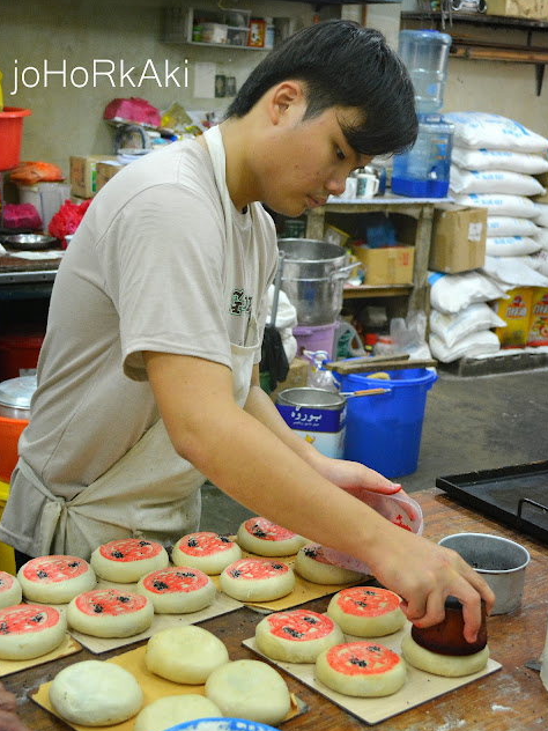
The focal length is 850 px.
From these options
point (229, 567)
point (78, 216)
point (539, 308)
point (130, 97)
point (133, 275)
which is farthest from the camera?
point (539, 308)

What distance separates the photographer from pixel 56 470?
164cm

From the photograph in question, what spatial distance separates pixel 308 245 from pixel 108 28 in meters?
1.76

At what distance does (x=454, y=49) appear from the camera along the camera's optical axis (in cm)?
617

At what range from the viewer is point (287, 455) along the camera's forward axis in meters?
1.22

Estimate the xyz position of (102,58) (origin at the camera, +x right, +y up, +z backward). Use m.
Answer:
(-1.02, 1.83, -5.08)

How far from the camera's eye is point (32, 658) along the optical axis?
127 centimetres

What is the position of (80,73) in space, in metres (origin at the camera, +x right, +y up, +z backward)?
(-1.14, 1.72, -5.02)

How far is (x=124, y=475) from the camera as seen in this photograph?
1623 millimetres

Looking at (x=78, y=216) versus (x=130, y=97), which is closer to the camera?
(x=78, y=216)

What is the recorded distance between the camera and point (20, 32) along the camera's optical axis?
4.75 m

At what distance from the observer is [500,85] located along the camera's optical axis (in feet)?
22.3

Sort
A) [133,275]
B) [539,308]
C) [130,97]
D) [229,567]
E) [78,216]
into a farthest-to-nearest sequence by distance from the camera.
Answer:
[539,308] > [130,97] > [78,216] > [229,567] > [133,275]

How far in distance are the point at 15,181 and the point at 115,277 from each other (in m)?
3.51

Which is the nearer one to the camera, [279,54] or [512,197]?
[279,54]

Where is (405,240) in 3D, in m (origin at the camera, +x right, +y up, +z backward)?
(0.92, 0.88, -5.96)

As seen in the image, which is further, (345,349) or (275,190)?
(345,349)

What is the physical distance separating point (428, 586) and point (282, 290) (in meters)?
3.45

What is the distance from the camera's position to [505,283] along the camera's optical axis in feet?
19.5

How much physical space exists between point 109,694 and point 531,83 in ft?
22.6

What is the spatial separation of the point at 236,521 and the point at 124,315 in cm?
254

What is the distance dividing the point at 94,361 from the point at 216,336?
38cm

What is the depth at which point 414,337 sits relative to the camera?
18.8 ft
